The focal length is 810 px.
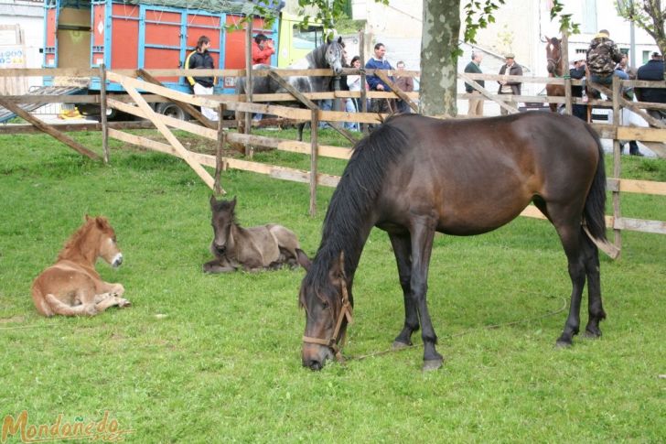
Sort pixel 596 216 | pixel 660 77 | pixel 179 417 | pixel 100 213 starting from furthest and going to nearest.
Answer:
pixel 660 77
pixel 100 213
pixel 596 216
pixel 179 417

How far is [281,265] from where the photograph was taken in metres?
10.3

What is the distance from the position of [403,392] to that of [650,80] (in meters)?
15.9

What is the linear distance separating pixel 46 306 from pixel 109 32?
13.7 metres

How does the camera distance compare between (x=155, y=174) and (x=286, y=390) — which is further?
(x=155, y=174)

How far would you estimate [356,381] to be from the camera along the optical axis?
6.11m

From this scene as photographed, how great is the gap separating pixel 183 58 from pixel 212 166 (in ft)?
28.4

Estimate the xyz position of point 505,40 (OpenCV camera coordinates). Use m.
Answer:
(7.88, -8.27, 36.84)

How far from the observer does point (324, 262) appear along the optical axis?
21.1 ft

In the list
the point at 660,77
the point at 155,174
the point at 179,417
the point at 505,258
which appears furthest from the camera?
the point at 660,77

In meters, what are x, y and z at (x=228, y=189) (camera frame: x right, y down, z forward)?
(-1.83, -0.58, 14.13)

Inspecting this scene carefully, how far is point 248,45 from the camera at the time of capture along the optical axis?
16.3 m

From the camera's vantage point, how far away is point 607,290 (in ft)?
29.3

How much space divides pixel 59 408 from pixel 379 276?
475 cm

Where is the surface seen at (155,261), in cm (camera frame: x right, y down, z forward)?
(-225, 50, 1024)

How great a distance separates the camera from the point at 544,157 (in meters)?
7.24

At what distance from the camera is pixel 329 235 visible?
661 cm

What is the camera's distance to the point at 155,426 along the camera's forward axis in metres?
5.28

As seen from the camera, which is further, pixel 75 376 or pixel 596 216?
pixel 596 216

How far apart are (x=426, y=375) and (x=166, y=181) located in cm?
913

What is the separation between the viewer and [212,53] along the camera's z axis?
22.3 metres

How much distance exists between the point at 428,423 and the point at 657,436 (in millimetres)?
1441

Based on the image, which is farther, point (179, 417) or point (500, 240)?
point (500, 240)
